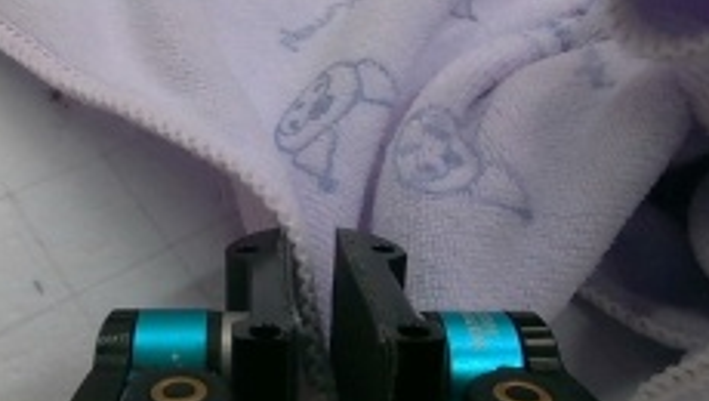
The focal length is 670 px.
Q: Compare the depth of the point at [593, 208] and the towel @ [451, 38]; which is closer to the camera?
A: The point at [593, 208].
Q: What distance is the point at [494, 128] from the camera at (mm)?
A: ~119 millimetres.
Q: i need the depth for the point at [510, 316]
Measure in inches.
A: ~3.4 inches.
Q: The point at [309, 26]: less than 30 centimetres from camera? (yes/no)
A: Yes.
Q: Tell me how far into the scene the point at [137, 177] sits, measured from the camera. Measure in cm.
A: ~12.5 centimetres.
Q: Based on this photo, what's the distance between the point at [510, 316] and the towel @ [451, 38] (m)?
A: ~0.082 metres.
